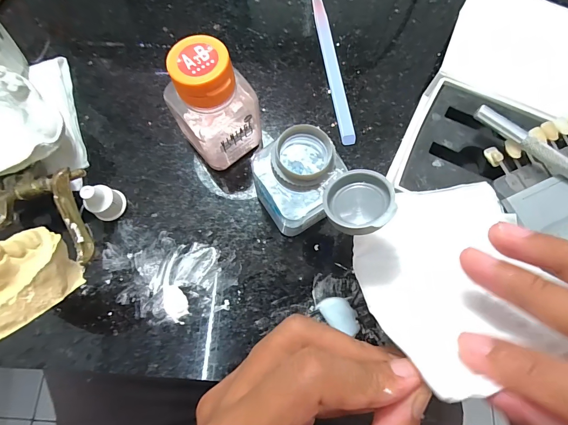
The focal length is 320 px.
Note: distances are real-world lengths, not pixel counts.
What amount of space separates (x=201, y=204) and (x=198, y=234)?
2.0 centimetres

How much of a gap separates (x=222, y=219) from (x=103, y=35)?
0.552ft

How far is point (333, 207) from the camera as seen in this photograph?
14.0 centimetres

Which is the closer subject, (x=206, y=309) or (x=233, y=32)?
(x=206, y=309)

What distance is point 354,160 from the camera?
215 mm

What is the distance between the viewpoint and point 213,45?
15.0cm

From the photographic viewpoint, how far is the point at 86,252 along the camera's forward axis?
18.0 centimetres

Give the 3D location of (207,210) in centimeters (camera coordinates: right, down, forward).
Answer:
(-4.9, -0.2, 20.5)

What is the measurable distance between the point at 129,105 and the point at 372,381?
0.220 meters

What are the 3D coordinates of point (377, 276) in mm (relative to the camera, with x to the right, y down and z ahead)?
(44, 30, 152)

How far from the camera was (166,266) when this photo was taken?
0.636 ft

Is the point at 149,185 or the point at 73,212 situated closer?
the point at 73,212

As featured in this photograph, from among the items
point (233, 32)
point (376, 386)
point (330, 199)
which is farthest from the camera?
point (233, 32)

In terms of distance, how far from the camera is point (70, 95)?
0.726ft

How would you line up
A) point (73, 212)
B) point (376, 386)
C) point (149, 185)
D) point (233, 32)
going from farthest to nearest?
point (233, 32), point (149, 185), point (73, 212), point (376, 386)

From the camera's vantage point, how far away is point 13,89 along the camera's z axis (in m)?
0.174

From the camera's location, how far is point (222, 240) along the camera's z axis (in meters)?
0.199

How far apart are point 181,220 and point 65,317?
8.5cm

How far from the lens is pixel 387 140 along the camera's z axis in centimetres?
21.8

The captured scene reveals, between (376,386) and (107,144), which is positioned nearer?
(376,386)

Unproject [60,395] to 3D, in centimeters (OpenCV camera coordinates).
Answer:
(-28.1, 22.9, 40.3)

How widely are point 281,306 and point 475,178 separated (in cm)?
13.6

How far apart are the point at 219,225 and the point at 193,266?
30mm
